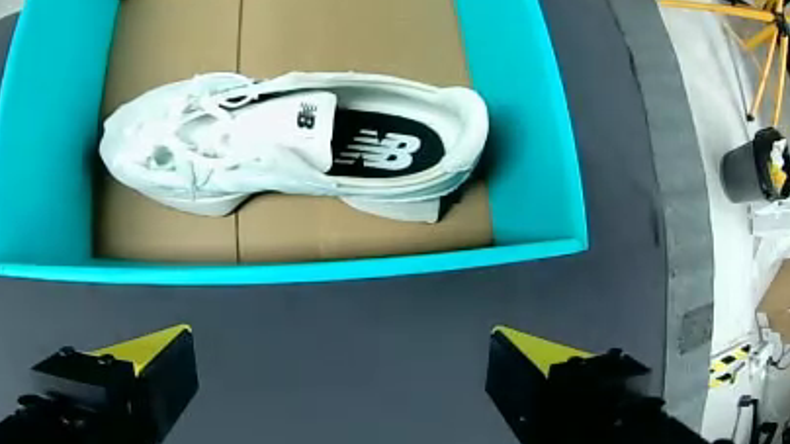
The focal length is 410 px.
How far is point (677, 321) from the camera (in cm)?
31.7
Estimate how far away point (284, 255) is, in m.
0.326
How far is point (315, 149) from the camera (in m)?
0.237
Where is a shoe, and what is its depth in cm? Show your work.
Location: (298, 149)
Edges: (293, 195), (297, 74)
Span in the image = √((297 - 293)² + (195 - 74)²) = 121 px
Physical span ≈ 7.5 cm
Depth = focal length × physical span / span in the image = 410 × 7.5 / 121 = 25.4 cm
